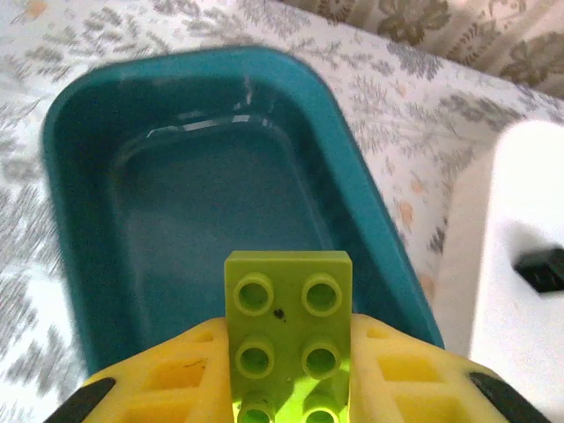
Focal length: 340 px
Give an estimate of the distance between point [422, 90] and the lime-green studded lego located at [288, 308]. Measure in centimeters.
30.5
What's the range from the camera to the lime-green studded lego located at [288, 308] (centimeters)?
8.1
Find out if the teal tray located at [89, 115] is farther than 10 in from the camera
no
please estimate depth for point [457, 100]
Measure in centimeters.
32.7
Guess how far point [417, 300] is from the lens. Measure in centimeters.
18.2
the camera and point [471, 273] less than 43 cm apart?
yes
